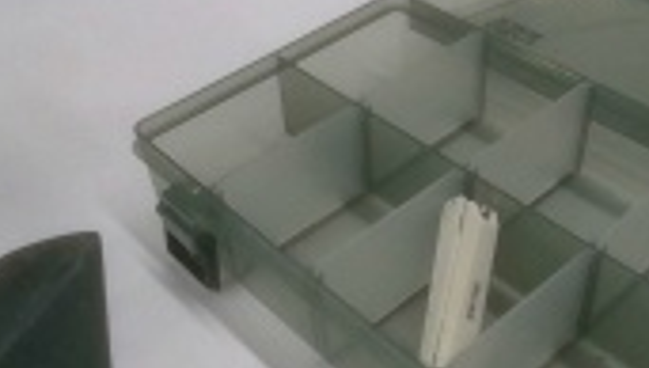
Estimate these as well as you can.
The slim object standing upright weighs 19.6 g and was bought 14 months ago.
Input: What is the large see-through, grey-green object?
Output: It is a plastic storage box with divided compartments.
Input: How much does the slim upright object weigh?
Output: The slim upright object weighs 19.6 g.
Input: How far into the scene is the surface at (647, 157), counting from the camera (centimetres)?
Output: 28.4 centimetres
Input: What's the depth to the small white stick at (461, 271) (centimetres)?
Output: 24.3 centimetres
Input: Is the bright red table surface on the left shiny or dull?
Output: It's white, not red.
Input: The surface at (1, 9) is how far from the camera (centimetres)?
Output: 44.1 centimetres
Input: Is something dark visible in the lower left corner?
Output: Yes, it is.
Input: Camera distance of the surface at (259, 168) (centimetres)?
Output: 26.7 centimetres
